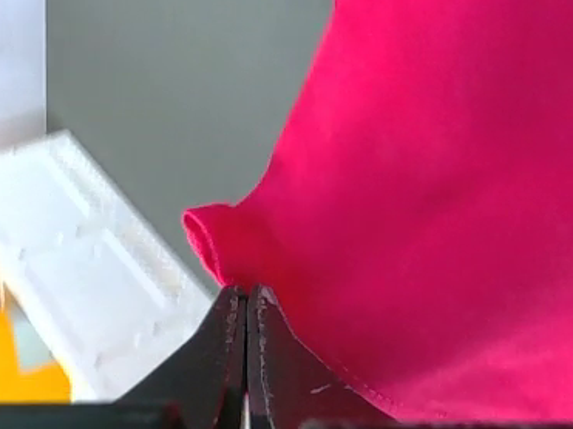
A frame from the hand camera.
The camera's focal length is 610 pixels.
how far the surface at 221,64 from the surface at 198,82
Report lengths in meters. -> Approx. 0.022 m.
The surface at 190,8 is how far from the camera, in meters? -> Approx. 0.264 m.
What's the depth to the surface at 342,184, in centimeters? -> Approx. 18.9 cm.
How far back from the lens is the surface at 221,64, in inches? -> Approx. 10.3 in.
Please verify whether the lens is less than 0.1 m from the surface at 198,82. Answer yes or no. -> No.
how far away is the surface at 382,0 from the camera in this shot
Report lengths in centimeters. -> Approx. 17.6 cm.
